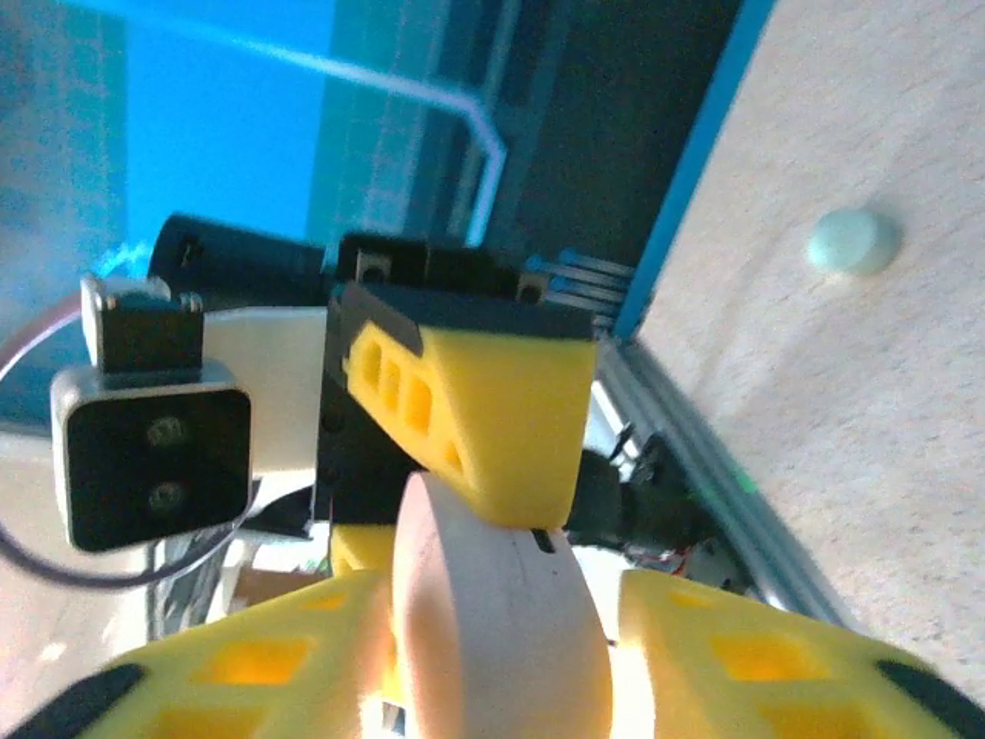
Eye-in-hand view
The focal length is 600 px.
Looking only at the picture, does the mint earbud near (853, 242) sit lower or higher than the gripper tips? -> higher
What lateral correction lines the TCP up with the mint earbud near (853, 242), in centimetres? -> right: 23.6
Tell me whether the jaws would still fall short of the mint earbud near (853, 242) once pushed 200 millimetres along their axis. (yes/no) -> yes
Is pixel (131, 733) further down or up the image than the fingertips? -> down
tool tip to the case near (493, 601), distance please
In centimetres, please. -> 0.9
